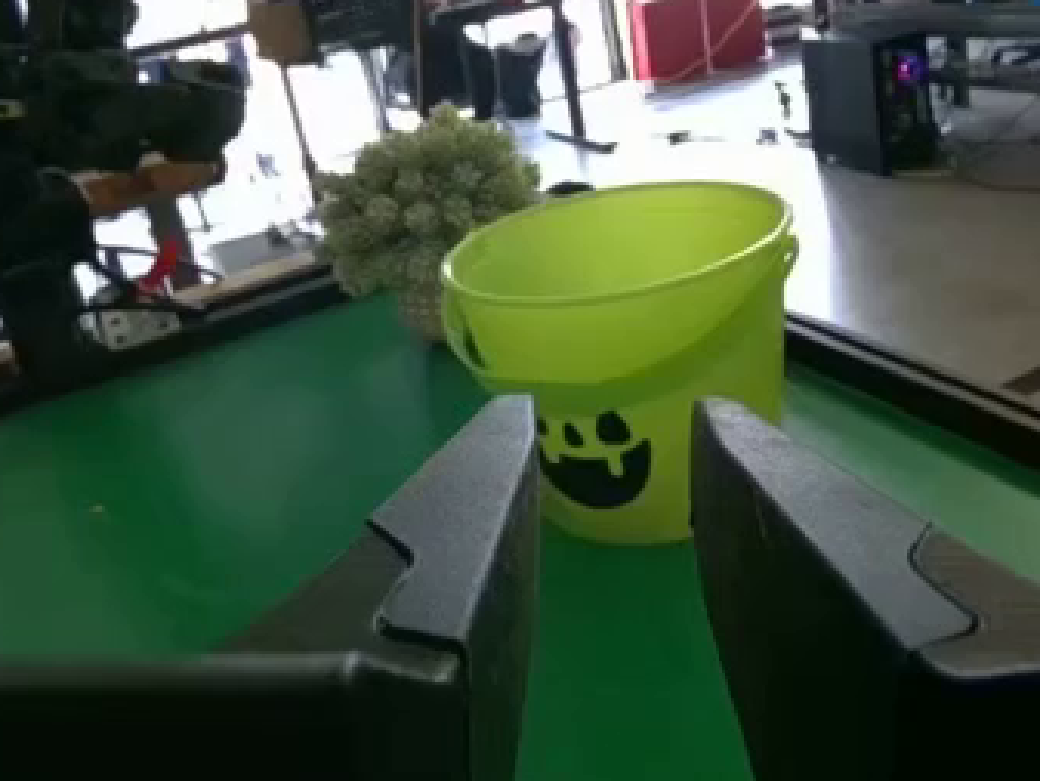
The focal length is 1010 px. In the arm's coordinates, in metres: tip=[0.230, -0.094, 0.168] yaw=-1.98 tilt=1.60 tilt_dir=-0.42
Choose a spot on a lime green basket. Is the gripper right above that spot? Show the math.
Lime green basket: pixel (646, 319)
Going straight down, the gripper lands: below the picture
Offset right in the picture ≈ 0.014 m
Offset up in the picture ≈ 0.204 m
Picture right, in the arm's axes = (cos(yaw), sin(yaw)) = (cos(-1.98), sin(-1.98)) = (-0.398, -0.917)
Picture up, in the arm's axes = (-sin(yaw), cos(yaw)) = (0.917, -0.398)
Move = offset right × picture right + offset up × picture up = 0.014 × (-0.398, -0.917) + 0.204 × (0.917, -0.398) = (0.181, -0.094) m
Goal = tip + move = (0.230, -0.094) + (0.181, -0.094) = (0.411, -0.188) m
Length of the move = √(0.181² + (-0.094)²) = 0.204 m
Lined up (within 0.02 m)? 0.204 ≥ 0.02, so no
